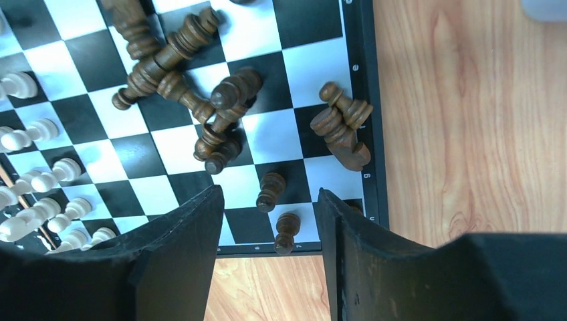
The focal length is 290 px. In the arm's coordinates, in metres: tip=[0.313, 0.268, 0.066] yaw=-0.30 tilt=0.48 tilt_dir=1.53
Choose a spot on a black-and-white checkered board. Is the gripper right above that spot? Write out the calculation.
Black-and-white checkered board: at (282, 37)
Spot straight below the gripper: (278, 166)
Gap right in the picture: about 0.003 m
Gap up in the picture: about 0.075 m
Picture right, in the arm's axes = (cos(yaw), sin(yaw)) = (cos(-0.30), sin(-0.30)) = (0.955, -0.296)
Picture up, in the arm's axes = (-sin(yaw), cos(yaw)) = (0.296, 0.955)
Move = gap right * picture right + gap up * picture up = 0.003 * (0.955, -0.296) + 0.075 * (0.296, 0.955) = (0.025, 0.071) m
New position = tip + move = (0.313, 0.268) + (0.025, 0.071) = (0.338, 0.339) m
Length of the move = sqrt(0.025^2 + 0.071^2) = 0.075 m
Lined up (within 0.02 m)? 0.075 >= 0.02, so no
